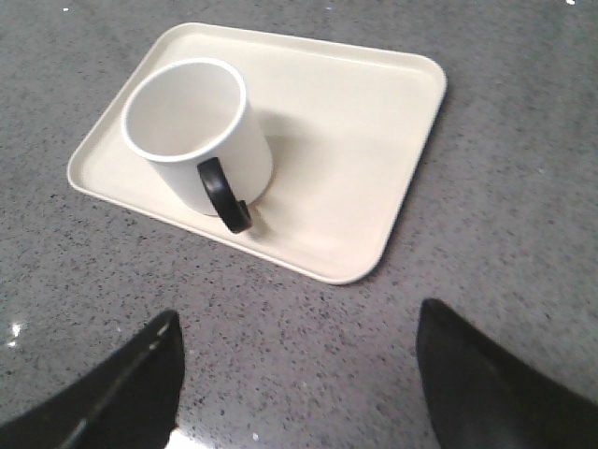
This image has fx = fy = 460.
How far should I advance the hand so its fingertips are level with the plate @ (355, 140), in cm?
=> 28.8 centimetres
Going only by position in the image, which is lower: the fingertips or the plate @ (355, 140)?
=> the fingertips
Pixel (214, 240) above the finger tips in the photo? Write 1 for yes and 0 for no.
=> 1
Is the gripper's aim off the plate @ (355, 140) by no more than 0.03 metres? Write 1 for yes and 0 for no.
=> 0
